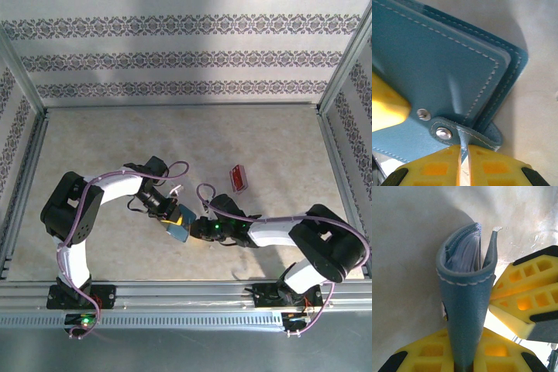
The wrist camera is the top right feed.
Q1. Can you tell how far pixel 516,7 is from the camera? Tell me briefly.
A1. That's 3 inches.

Q2. Work out how far the small stud at 422,113 is from the camera's viewpoint. Tell me briefly.
A2. The camera is 3 inches from the small stud at 422,113.

Q3. What's the distance from my viewpoint to pixel 417,116? Tell me briefly.
A3. I'd say 4 inches.

Q4. What's the 3D distance the small stud at 422,113 to pixel 516,7? Tell me briefly.
A4. That's roughly 3 inches.

Q5. Depth reading at pixel 446,152? Tell me briefly.
A5. Maybe 3 inches.

Q6. From the camera, how far is pixel 399,16? Tell me briefly.
A6. I'd say 3 inches.

Q7. Pixel 470,91 — depth? Tell me briefly.
A7. It's roughly 3 inches from the lens.

